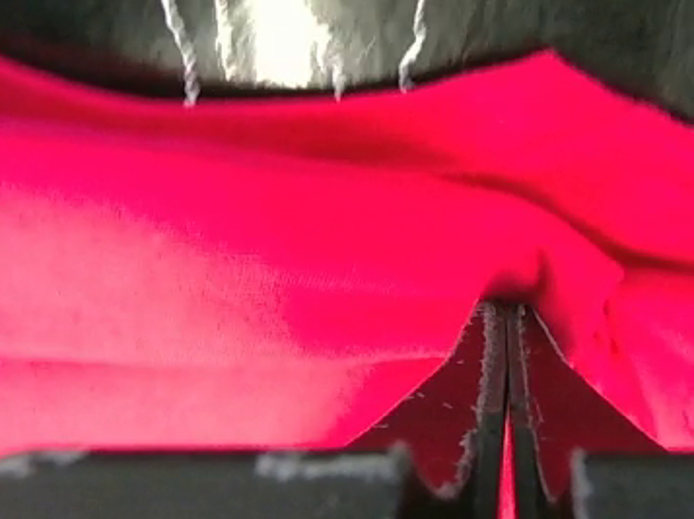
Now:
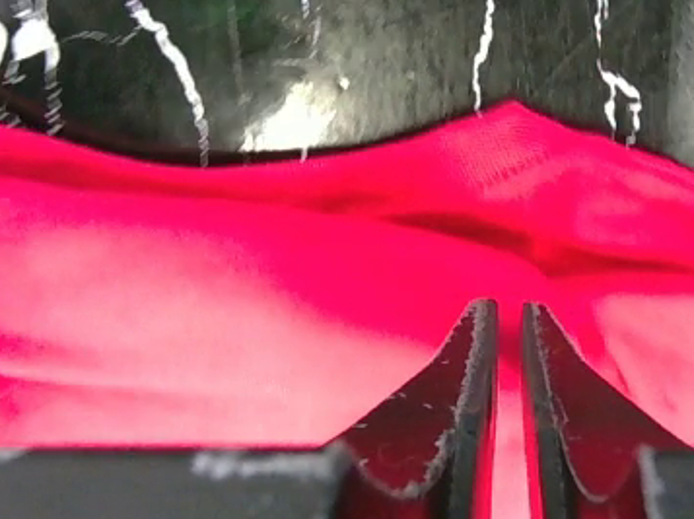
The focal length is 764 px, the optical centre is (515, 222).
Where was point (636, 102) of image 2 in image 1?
out of view
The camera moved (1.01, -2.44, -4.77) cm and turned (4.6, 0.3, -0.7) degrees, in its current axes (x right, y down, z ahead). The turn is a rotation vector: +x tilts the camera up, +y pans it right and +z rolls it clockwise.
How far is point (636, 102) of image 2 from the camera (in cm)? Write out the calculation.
Same point in image 1: out of view, so can't triangulate
Estimated depth: about 17.5 cm
